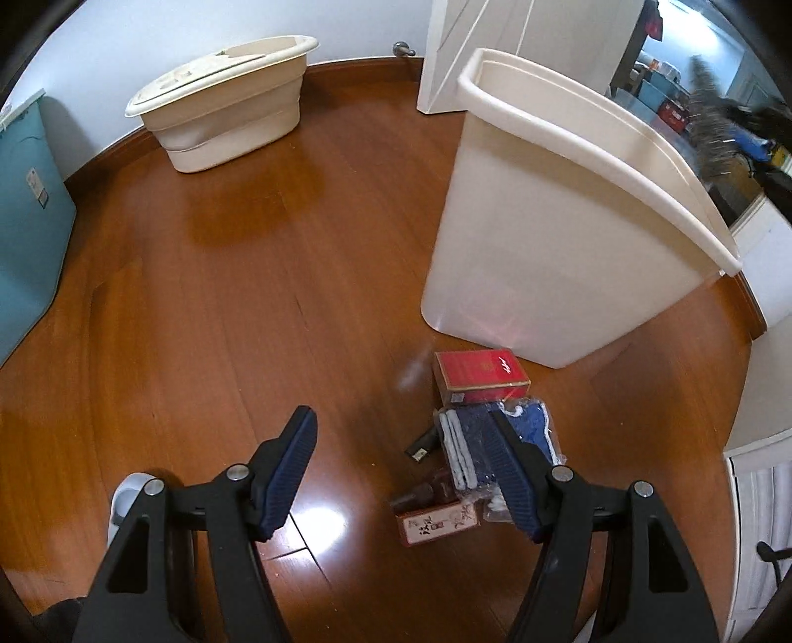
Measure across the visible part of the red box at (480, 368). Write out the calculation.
Actual size ≈ 5.1 cm
Endpoints: (479, 349), (484, 402)
Apparent size = √((484 − 479)² + (402 − 349)²) = 53 px
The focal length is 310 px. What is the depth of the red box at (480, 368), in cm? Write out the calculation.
Distance from the camera = focal length × actual size / apparent size = 310 × 5.1 / 53 = 29.8 cm
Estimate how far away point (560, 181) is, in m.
0.138
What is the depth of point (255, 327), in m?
0.313
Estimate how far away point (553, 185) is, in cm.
14.3
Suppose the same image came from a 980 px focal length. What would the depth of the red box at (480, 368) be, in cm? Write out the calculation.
Distance from the camera = focal length × actual size / apparent size = 980 × 5.1 / 53 = 94.3 cm
